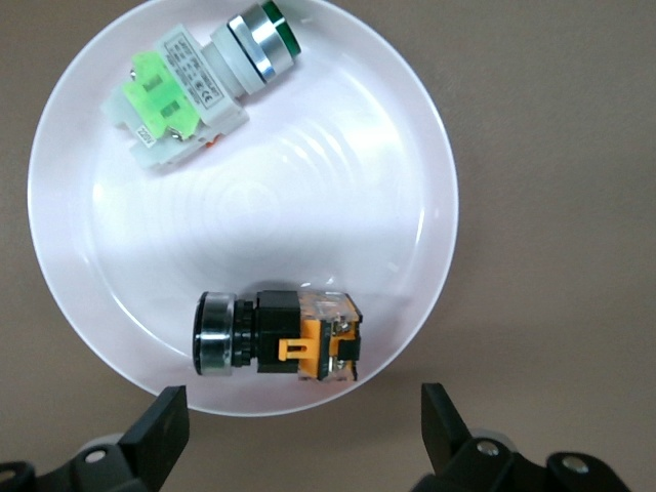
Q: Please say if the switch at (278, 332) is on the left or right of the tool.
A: left
